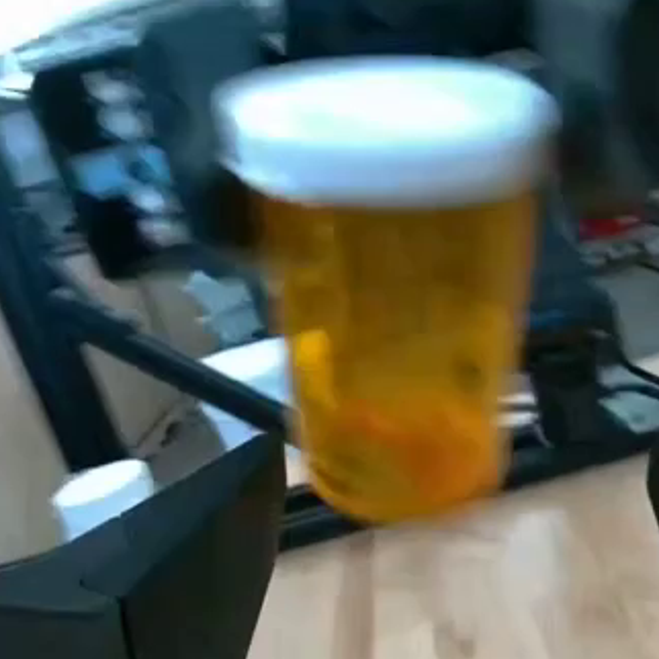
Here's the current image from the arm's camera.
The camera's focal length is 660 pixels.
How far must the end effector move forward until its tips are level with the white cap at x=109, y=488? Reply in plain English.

Depth-wise, along the approach, the white cap at x=109, y=488 lies in front of the fingers by 22.0 centimetres.

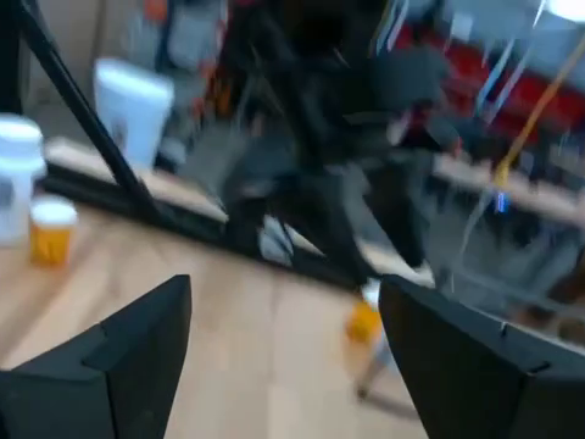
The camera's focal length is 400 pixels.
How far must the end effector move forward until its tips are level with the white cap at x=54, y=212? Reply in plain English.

Depth-wise, along the approach, the white cap at x=54, y=212 lies in front of the fingers by 29.7 centimetres.

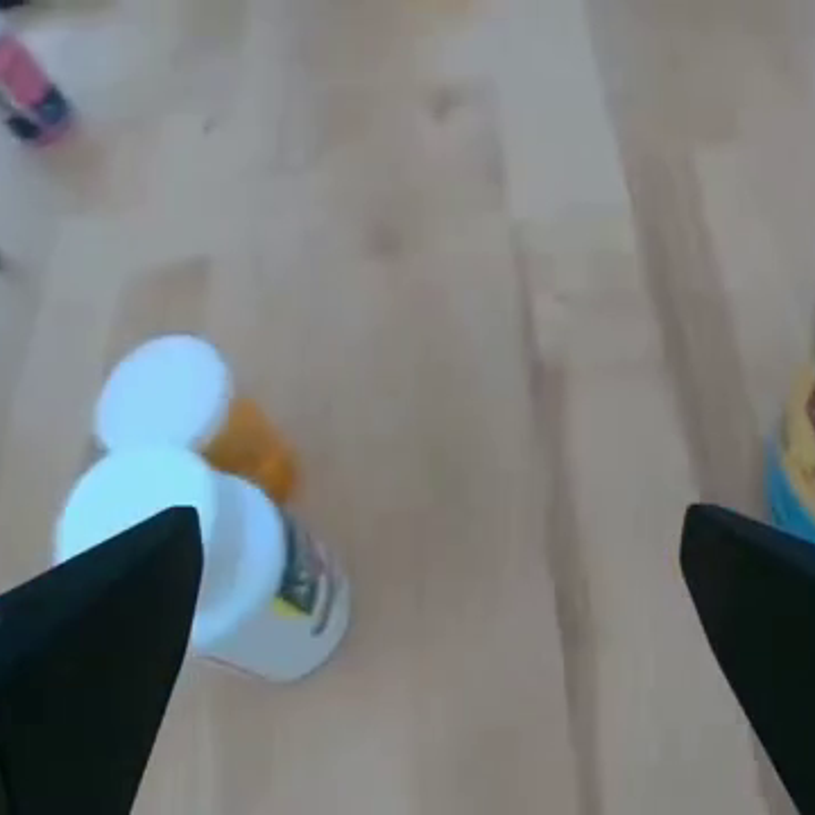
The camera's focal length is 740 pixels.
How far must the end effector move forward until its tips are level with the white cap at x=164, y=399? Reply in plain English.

Depth-wise, along the approach, the white cap at x=164, y=399 lies in front of the fingers by 11.9 centimetres.

